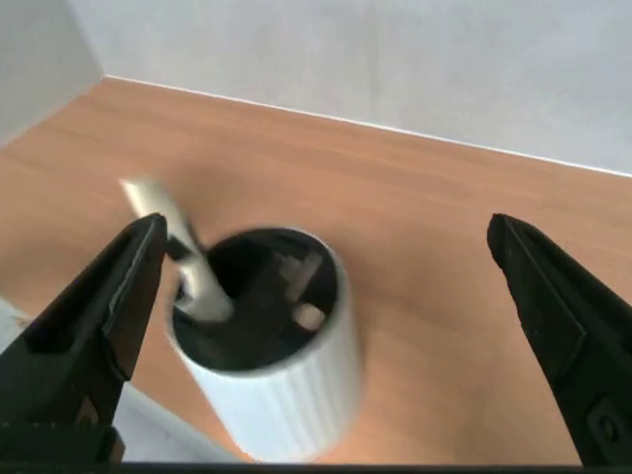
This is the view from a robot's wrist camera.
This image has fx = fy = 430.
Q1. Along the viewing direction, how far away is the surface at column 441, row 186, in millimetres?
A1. 709

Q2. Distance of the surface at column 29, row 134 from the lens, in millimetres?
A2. 1018

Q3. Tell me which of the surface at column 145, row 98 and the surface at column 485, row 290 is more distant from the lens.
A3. surface at column 145, row 98

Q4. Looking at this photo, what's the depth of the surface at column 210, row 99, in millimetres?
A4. 1015

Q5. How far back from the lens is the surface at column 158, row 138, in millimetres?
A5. 930

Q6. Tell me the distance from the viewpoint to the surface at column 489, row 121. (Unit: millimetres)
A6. 719

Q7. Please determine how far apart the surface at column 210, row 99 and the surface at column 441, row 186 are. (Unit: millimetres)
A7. 602

